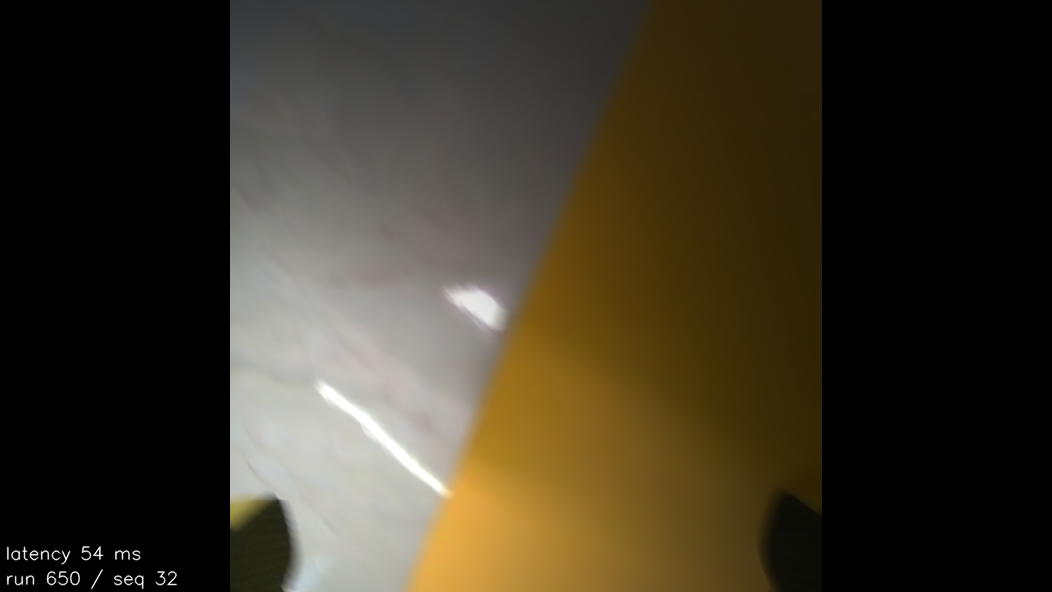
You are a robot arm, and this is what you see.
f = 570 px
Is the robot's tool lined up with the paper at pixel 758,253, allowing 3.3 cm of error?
No.
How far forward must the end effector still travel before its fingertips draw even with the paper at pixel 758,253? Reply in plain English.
1.1 cm or so.
